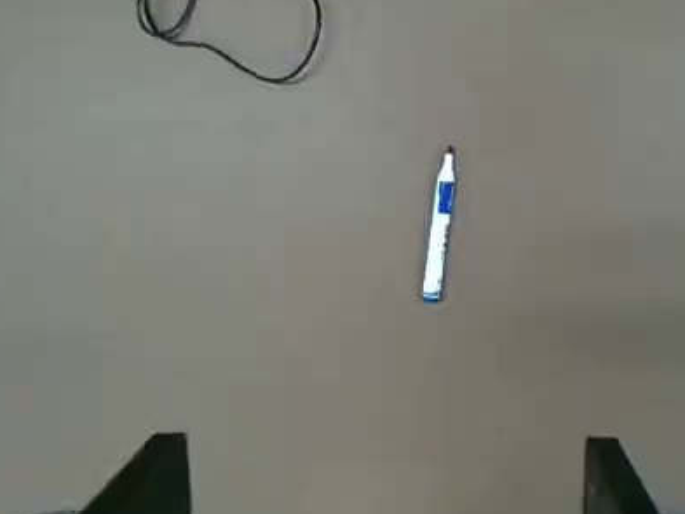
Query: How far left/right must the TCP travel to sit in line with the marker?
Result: Right by 0.7 inches.
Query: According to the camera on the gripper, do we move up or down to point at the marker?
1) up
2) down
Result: 1
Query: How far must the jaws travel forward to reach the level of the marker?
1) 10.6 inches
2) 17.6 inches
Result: 2
